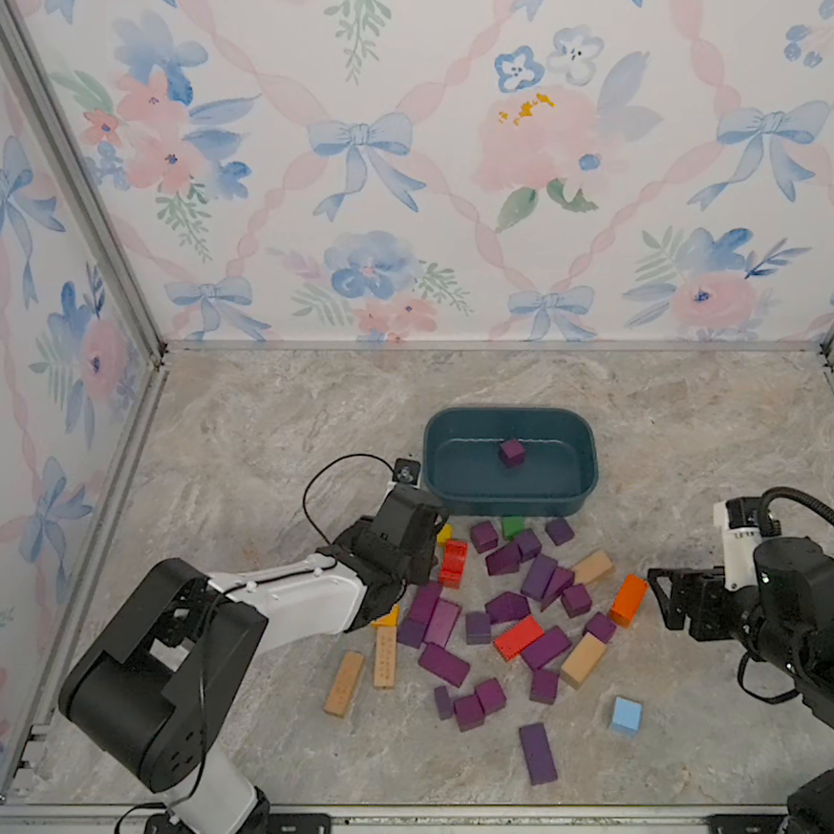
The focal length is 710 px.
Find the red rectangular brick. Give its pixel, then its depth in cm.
(511, 643), 89.9 cm
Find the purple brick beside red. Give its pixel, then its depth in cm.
(541, 653), 89.5 cm
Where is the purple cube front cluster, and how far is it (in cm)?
(491, 695), 84.3 cm
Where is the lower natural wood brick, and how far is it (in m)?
(585, 657), 0.874 m
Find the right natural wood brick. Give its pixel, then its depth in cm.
(597, 566), 96.3 cm
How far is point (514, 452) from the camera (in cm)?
106.2
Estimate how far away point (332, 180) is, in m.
1.023
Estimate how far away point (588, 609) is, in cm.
92.3
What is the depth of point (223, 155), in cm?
99.4
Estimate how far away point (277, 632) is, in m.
0.504
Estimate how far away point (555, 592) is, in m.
0.927
